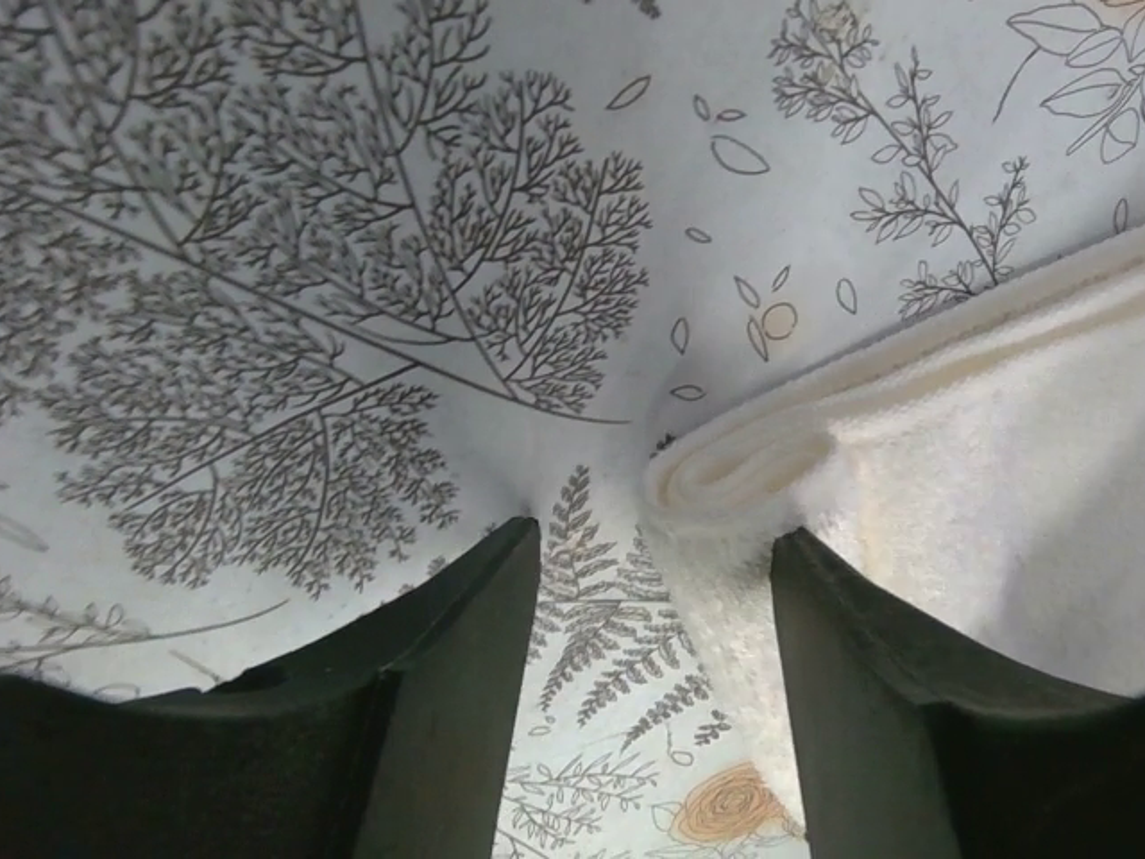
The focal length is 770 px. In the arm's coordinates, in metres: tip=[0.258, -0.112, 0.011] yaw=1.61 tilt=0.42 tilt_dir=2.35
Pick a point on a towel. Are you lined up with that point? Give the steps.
Towel: at (1102, 464)
Where the gripper would land: (652, 533)
Offset right in the image ≈ 0.110 m
Offset up in the image ≈ -0.007 m (measured parallel to the ground, though from here the point appears above the landing spot)
Image right, in the arm's axes = (cos(yaw), sin(yaw)) = (cos(1.61), sin(1.61)) = (-0.039, 0.999)
Image up, in the arm's axes = (-sin(yaw), cos(yaw)) = (-0.999, -0.039)
Move = offset right · image right + offset up · image up = 0.110 · (-0.039, 0.999) + (-0.007) · (-0.999, -0.039) = (0.003, 0.110) m
New position = tip + move = (0.258, -0.112) + (0.003, 0.110) = (0.261, -0.002) m
Length of the move = √(0.003² + 0.110²) = 0.110 m
Lined up (within 0.02 m)? 0.110 ≥ 0.02, so no
